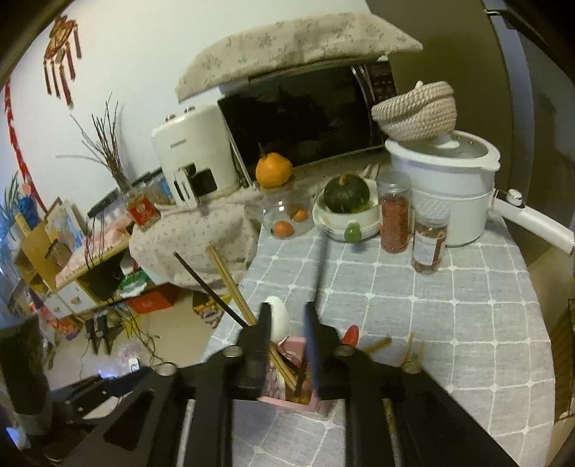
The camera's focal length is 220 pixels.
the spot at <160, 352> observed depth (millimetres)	752
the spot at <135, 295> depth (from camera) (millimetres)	763
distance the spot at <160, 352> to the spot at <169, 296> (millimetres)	292
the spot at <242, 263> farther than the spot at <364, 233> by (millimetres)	297
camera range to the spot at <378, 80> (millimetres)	389
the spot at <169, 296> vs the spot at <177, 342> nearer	spot at <177, 342>
